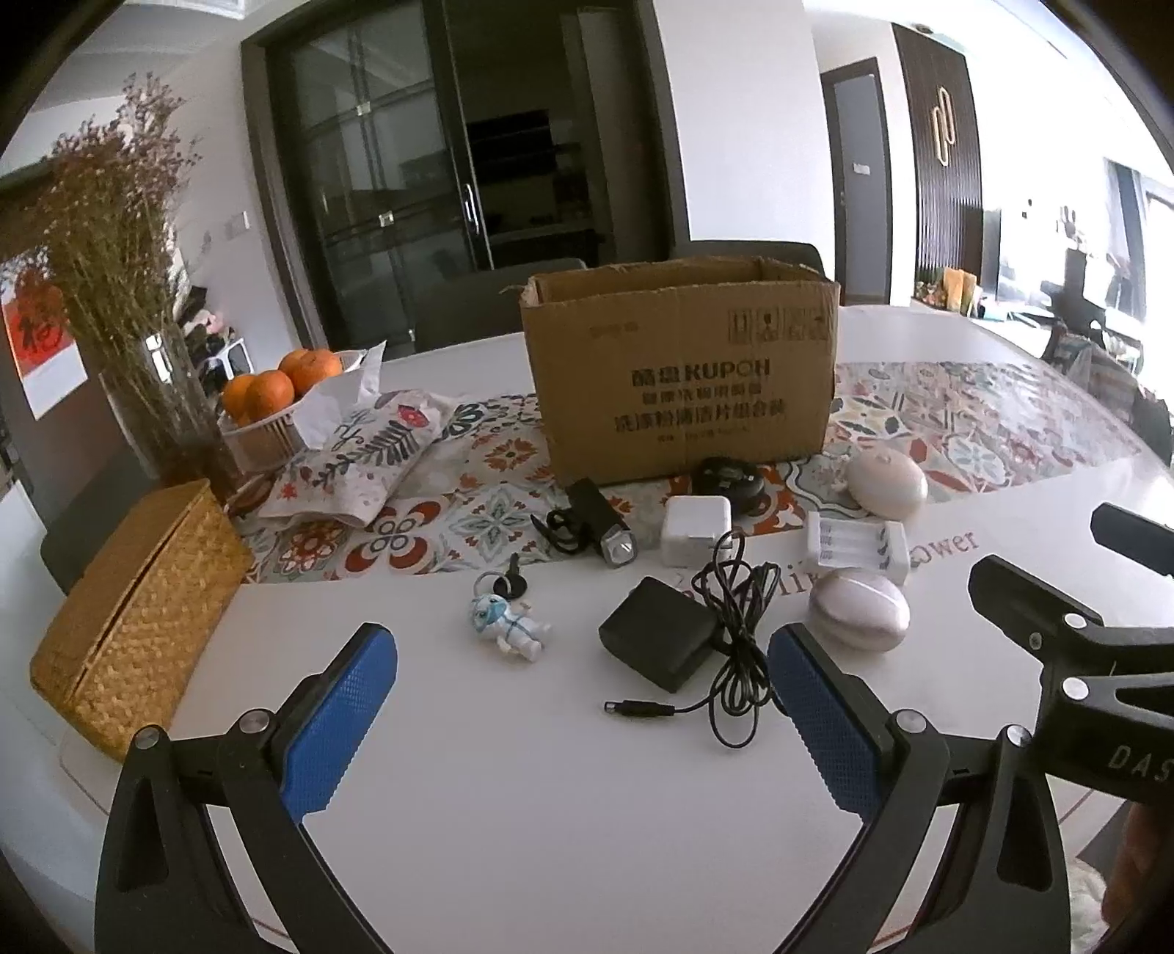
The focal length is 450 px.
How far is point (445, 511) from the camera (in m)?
0.374
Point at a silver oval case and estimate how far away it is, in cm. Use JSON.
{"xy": [859, 621], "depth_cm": 20.2}
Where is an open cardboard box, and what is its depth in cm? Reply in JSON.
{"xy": [683, 382], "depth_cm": 30.7}
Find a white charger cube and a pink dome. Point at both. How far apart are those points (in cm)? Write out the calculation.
White charger cube: at (695, 529), depth ~ 27.2 cm
Pink dome: at (885, 481), depth ~ 27.6 cm
Gap in the image plane ~ 15.4 cm
Depth gap = 27.6 - 27.2 = 0.4 cm
Straight-line distance = sqrt(gap in the image plane**2 + depth gap**2) = sqrt(15.4**2 + 0.4**2) = 15.4 cm
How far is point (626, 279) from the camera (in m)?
0.390
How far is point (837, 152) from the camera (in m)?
2.420
